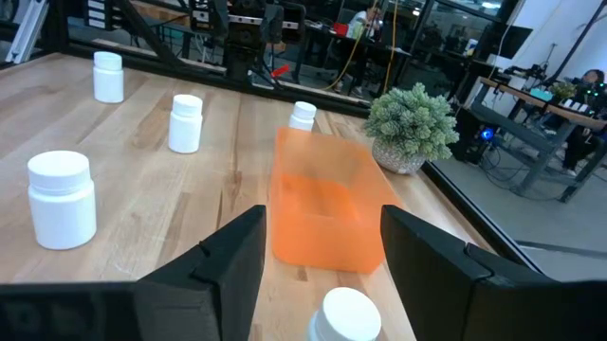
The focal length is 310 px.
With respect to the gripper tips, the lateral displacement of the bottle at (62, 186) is one hundred eighty-seven millimetres left.
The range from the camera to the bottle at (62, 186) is two hundred twenty-five millimetres.
